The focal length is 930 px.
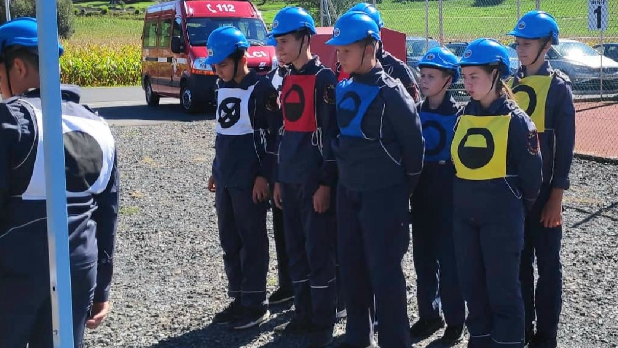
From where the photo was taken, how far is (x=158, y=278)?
7.42 meters

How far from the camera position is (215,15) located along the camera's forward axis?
20200 millimetres

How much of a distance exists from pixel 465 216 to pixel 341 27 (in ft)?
4.04

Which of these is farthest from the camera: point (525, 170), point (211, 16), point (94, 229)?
point (211, 16)

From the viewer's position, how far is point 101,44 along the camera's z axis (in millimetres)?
44944

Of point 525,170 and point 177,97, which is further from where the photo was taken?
point 177,97

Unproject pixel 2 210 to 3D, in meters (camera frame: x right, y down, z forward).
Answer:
(-1.07, 0.13, 3.37)

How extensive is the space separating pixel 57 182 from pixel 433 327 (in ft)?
11.3

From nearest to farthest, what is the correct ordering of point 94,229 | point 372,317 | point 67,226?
point 67,226, point 94,229, point 372,317

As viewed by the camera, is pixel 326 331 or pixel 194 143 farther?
pixel 194 143

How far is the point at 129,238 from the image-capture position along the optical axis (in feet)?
28.9

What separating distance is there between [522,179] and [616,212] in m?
4.98

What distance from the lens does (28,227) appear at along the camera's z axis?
3377 millimetres

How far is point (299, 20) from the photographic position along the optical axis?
560 cm

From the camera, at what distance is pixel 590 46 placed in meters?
21.6

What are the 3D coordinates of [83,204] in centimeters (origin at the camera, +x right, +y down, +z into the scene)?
(-84, 12, 357)

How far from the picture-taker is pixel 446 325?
582cm

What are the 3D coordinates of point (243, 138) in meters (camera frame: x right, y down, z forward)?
(-0.41, -0.22, 6.00)

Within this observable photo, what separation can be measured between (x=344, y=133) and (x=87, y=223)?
183 cm

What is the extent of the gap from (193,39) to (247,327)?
568 inches

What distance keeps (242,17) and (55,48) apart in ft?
58.1

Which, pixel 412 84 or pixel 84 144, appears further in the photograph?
pixel 412 84

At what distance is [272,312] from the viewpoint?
651 centimetres
